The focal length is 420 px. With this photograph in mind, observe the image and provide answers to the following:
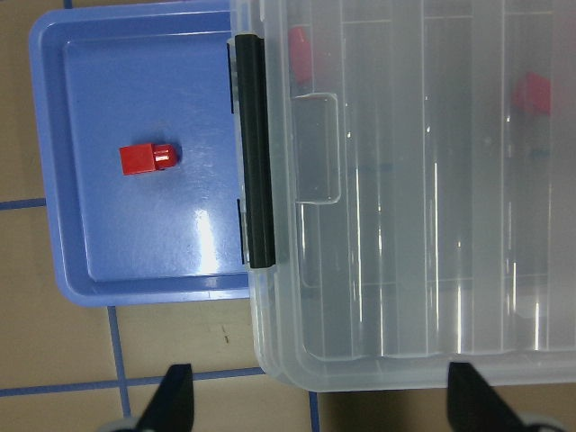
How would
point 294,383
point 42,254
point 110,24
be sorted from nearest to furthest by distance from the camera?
point 294,383, point 110,24, point 42,254

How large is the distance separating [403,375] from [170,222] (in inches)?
12.25

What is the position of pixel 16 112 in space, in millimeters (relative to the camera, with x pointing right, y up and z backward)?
(-325, 121, -489)

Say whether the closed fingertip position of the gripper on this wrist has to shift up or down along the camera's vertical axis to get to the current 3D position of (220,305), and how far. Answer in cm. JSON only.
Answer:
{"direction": "down", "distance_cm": 5.2}

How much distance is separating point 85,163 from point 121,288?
15.5cm

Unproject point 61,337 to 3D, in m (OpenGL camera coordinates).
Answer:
(-0.287, -0.152, -0.517)

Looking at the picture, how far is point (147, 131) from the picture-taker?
489mm

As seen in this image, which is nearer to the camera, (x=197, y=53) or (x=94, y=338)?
(x=197, y=53)

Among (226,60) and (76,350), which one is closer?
(226,60)

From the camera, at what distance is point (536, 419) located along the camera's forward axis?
1.710ft

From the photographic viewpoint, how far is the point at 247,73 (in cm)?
31.5

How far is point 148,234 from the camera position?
19.75 inches

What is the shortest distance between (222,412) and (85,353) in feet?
0.61

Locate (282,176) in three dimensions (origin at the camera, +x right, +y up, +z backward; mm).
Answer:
(-8, 31, -329)

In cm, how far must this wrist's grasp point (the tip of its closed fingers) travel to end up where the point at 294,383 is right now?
19.0

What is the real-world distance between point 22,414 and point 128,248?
0.856ft

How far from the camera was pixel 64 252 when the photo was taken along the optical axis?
481 millimetres

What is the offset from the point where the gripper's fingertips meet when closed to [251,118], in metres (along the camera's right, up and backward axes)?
(-0.043, 0.133, -0.159)

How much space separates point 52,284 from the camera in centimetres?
51.0

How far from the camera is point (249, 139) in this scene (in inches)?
12.60

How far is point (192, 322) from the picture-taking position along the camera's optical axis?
51.4cm

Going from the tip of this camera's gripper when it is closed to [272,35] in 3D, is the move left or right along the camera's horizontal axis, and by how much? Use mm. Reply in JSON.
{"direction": "left", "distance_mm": 27}

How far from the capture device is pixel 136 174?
49.4 centimetres

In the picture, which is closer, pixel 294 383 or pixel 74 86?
pixel 294 383

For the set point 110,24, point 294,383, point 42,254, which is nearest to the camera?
point 294,383

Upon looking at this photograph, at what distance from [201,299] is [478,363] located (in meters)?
0.30

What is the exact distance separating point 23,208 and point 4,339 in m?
0.17
